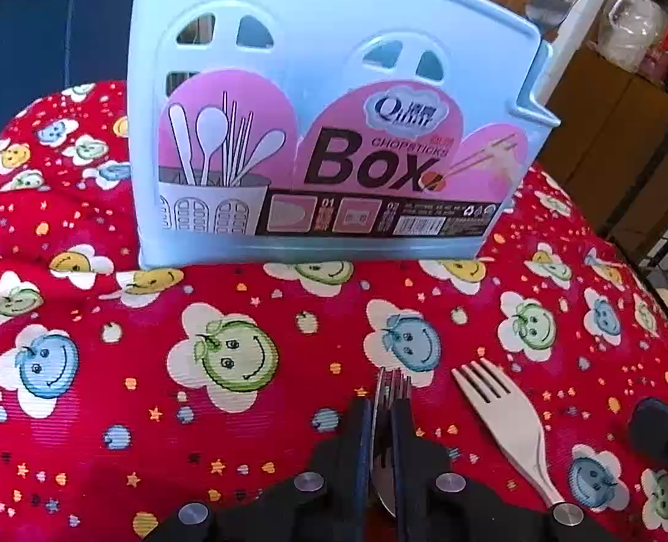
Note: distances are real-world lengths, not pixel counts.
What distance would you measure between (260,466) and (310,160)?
10.7cm

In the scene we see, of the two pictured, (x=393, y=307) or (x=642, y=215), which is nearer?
(x=393, y=307)

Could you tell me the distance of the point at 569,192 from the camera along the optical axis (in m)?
0.90

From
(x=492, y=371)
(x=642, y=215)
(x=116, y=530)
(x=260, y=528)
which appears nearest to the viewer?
(x=260, y=528)

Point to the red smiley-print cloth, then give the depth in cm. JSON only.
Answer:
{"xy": [246, 430], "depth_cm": 11.4}

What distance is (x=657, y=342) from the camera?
19.6 cm

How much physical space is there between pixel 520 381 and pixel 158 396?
15.4 centimetres

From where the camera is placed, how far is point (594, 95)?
81.6 centimetres

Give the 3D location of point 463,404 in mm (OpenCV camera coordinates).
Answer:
(53, 54, 141)

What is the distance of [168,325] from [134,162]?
64 mm

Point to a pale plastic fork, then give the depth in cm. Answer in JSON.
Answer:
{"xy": [505, 423], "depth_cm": 13.0}

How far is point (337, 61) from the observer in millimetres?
109

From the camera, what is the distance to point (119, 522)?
0.272 ft

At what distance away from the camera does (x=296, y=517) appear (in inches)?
2.50

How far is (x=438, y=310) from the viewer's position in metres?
0.17

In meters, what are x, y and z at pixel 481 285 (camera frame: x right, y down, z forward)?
(0.075, 0.007, 0.182)

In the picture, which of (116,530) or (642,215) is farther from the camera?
(642,215)

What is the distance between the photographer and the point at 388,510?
102 mm

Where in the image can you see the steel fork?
(390, 392)

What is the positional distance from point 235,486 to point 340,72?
0.14 m
